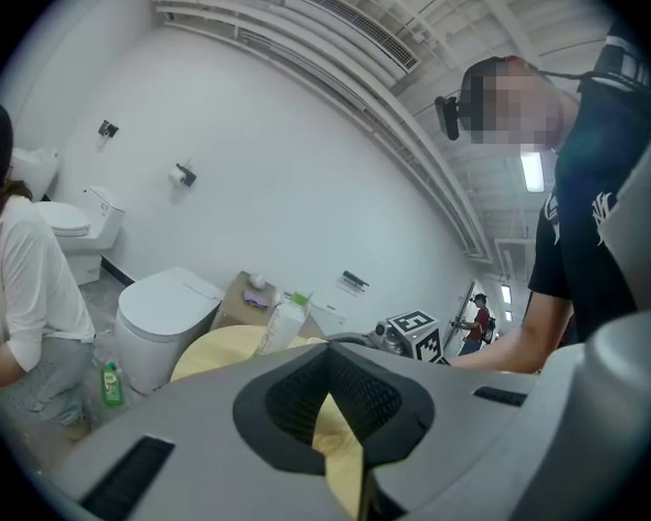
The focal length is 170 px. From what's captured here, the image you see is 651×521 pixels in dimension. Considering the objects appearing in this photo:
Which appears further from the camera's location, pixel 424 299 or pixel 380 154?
pixel 424 299

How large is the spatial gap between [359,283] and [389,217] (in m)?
0.806

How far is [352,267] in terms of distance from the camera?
64.68 inches

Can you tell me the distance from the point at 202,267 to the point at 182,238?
27.5 centimetres

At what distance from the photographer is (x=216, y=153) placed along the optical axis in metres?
1.055

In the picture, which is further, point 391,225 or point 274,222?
point 391,225

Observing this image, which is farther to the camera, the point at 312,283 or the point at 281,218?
the point at 312,283

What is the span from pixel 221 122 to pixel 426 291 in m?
3.031

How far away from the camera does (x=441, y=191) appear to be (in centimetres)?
176.8

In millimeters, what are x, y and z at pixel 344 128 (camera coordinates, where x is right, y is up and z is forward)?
(184, 1329, 1419)

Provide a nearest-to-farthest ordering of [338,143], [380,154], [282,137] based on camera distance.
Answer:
[282,137] → [338,143] → [380,154]

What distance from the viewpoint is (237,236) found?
1.224m

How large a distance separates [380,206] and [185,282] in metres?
1.810

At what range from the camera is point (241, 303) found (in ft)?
2.413

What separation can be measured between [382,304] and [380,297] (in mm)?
113

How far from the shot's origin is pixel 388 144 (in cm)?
148.0

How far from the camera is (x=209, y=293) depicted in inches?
35.80

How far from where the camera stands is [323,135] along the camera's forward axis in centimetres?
135.4

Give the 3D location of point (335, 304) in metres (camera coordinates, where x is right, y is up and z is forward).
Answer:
(0.098, -0.440, 1.628)

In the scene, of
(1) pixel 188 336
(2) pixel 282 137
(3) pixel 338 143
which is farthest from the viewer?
(3) pixel 338 143

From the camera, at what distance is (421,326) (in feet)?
0.691

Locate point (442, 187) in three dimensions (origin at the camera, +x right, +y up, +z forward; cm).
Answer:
(134.5, 83.9, 159.2)

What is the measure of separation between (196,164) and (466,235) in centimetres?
343.5
